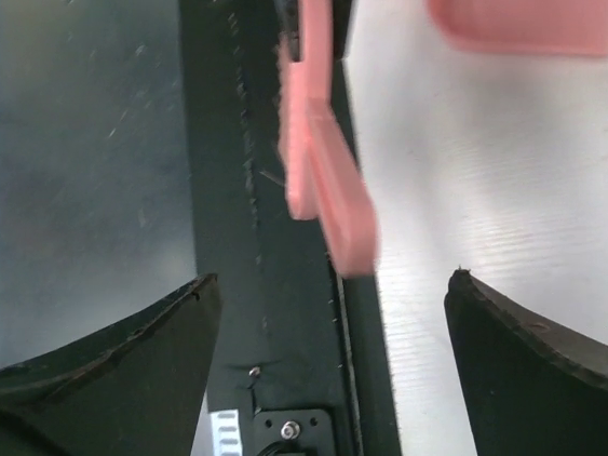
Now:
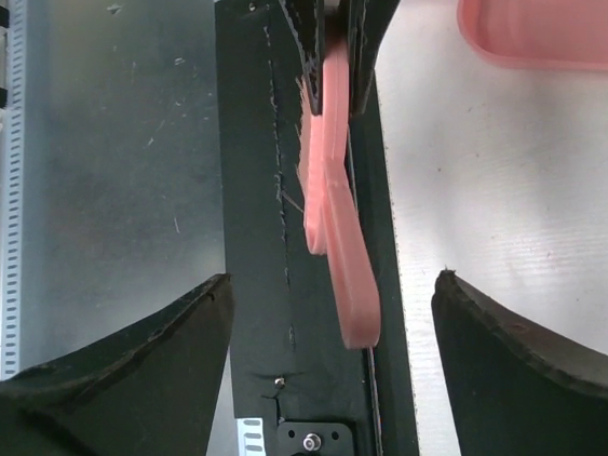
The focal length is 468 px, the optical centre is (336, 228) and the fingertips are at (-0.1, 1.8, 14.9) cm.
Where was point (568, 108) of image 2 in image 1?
[531, 91]
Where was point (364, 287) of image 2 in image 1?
[361, 214]
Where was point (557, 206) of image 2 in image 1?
[523, 184]
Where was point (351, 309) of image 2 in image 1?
[346, 242]
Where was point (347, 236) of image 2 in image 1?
[339, 170]
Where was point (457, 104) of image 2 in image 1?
[426, 89]
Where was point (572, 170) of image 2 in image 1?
[537, 149]
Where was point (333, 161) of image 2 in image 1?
[317, 101]
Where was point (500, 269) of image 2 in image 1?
[473, 247]
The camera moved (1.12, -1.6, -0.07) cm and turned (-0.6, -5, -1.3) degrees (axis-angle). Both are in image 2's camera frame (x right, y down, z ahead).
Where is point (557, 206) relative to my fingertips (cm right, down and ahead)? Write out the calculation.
Same point in image 1: (523, 184)
Lens distortion: small
Corrected for the turn = (523, 184) rotated by (0.6, 5, 1.3) degrees = (573, 182)
Disparity in y = 182 − 206 = -24 px
Pixels from centre = 182 − 228 = -46 px
Depth = (focal length × move down − pixels from centre × move ahead) ÷ disparity = (468 × (-1.6) − (-46) × (-0.07)) ÷ (-24) = (-748.8 − 3.22) ÷ (-24) = -752.02 ÷ (-24) = 31.3 cm
Right of the camera = (x − centre x) × depth ÷ focal length = (557 − 336) × 31.3 ÷ 468 = 14.8 cm
Down from the camera = (y − centre y) × depth ÷ focal length = (206 − 228) × 31.3 ÷ 468 = -1.5 cm
Offset = (right, down, depth) − fingertips = (14.8, -1.5, 31.3) − (-0.1, 1.8, 14.9) = (14.9, -3.3, 16.4) cm
Is that point where the fingertips would close? no
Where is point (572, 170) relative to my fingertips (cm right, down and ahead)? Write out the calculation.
Same point in image 1: (537, 149)
Lens distortion: small
Corrected for the turn = (537, 149) rotated by (0.6, 5, 1.3) degrees = (590, 146)
Disparity in y = 146 − 170 = -24 px
Pixels from centre = 146 − 228 = -82 px
Depth = (focal length × move down − pixels from centre × move ahead) ÷ disparity = (468 × (-1.6) − (-82) × (-0.07)) ÷ (-24) = (-748.8 − 5.74) ÷ (-24) = -754.54 ÷ (-24) = 31.4 cm
Right of the camera = (x − centre x) × depth ÷ focal length = (572 − 336) × 31.4 ÷ 468 = 15.8 cm
Down from the camera = (y − centre y) × depth ÷ focal length = (170 − 228) × 31.4 ÷ 468 = -3.9 cm
Offset = (right, down, depth) − fingertips = (15.8, -3.9, 31.4) − (-0.1, 1.8, 14.9) = (15.9, -5.7, 16.5) cm
Is that point where the fingertips would close? no
